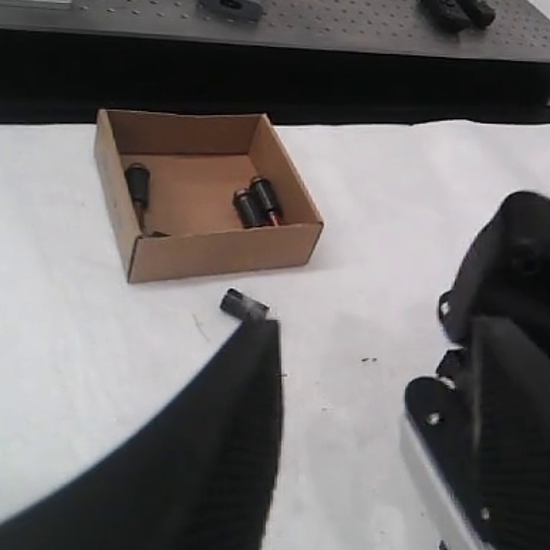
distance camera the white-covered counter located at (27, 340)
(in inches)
Approx. 18.2 inches.
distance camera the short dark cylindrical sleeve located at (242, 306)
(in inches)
Approx. 20.7 inches.
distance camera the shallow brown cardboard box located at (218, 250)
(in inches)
Approx. 20.9 inches.
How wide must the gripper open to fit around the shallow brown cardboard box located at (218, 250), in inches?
Approx. 6.3 inches.
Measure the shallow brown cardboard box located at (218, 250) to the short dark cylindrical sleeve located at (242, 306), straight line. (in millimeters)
Approx. 46 millimeters.
